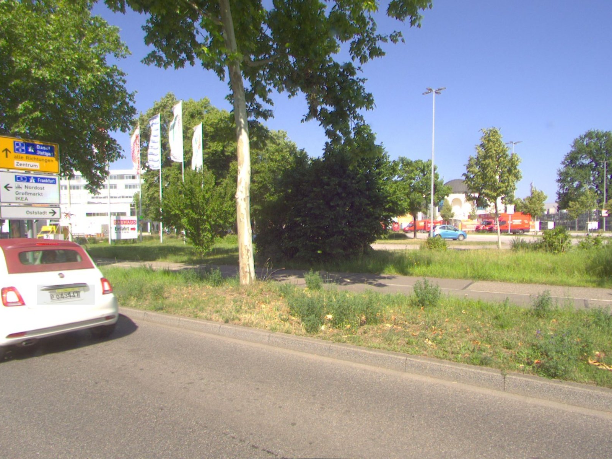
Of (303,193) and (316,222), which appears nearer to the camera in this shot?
(316,222)

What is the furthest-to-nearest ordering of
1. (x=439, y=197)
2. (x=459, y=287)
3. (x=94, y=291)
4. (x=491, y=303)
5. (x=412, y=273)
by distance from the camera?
(x=439, y=197) → (x=412, y=273) → (x=459, y=287) → (x=491, y=303) → (x=94, y=291)

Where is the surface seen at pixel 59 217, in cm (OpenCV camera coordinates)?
(-990, -46, 1520)

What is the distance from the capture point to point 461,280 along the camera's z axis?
1129 cm

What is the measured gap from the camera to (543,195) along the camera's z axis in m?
45.3

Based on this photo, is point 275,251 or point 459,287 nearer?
point 459,287

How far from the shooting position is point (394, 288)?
32.7ft

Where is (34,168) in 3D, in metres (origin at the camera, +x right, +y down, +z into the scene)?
(-10.42, -2.24, 14.60)

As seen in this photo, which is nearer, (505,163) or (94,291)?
(94,291)

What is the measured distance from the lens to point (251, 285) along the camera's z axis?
26.9 feet

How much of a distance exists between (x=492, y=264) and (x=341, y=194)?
5.85m

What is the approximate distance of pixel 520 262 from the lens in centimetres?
1220

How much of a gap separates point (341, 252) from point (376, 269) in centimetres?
187

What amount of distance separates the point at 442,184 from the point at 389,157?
23.1 m

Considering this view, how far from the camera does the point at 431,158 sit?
32019 millimetres

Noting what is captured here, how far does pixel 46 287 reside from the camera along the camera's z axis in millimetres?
4732

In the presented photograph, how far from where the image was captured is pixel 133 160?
38.5 metres

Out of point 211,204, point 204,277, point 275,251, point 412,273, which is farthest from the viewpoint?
point 211,204

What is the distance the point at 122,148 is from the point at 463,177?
17109 mm

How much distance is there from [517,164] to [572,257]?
9.08 metres

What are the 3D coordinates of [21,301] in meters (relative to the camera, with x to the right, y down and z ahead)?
(-3.39, 0.83, 4.51)

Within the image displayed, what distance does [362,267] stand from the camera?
13.7 m

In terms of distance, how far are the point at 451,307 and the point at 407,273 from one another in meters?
5.24
